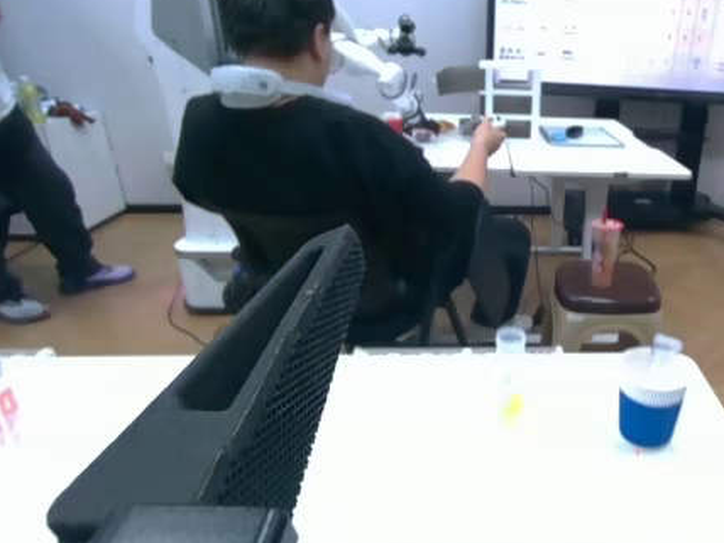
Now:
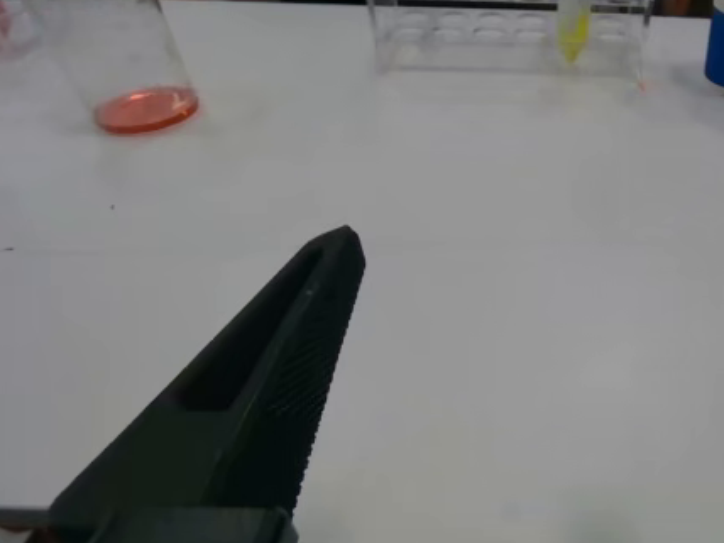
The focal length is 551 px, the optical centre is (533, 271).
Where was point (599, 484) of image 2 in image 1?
out of view
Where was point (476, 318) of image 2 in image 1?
out of view
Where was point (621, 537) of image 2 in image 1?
out of view
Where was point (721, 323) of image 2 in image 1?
out of view
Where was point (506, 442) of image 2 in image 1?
out of view
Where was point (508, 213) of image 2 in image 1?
out of view
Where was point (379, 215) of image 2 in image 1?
out of view
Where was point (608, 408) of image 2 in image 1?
out of view
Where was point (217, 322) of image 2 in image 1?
out of view
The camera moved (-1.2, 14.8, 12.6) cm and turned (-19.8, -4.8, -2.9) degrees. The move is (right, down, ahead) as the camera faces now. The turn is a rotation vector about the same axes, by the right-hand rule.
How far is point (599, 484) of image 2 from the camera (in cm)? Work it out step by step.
Match in image 1: out of view, so can't triangulate
Estimated depth ≈ 23.0 cm
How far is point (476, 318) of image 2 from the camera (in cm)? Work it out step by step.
Match in image 1: out of view, so can't triangulate
Estimated depth ≈ 29.2 cm
